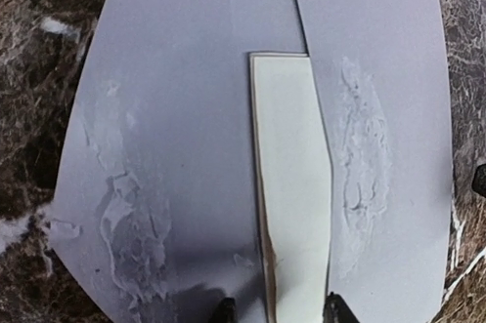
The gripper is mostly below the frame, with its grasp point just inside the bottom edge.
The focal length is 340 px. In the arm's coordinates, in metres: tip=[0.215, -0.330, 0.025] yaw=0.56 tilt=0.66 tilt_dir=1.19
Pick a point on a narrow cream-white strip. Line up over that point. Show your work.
Narrow cream-white strip: pixel (291, 190)
Spot straight below the gripper: (264, 296)
Error right in the picture ≈ 0.011 m
Error up in the picture ≈ 0.034 m
Picture right, in the arm's axes = (cos(yaw), sin(yaw)) = (cos(0.56), sin(0.56)) = (0.847, 0.531)
Picture up, in the arm's axes = (-sin(yaw), cos(yaw)) = (-0.531, 0.847)
Move = error right * picture right + error up * picture up = 0.011 * (0.847, 0.531) + 0.034 * (-0.531, 0.847) = (-0.009, 0.035) m
New position = tip + move = (0.215, -0.330) + (-0.009, 0.035) = (0.206, -0.295) m
Length of the move = sqrt((-0.009)^2 + 0.035^2) = 0.036 m
Lined up before moving (within 0.02 m)? 0.036 >= 0.02, so no
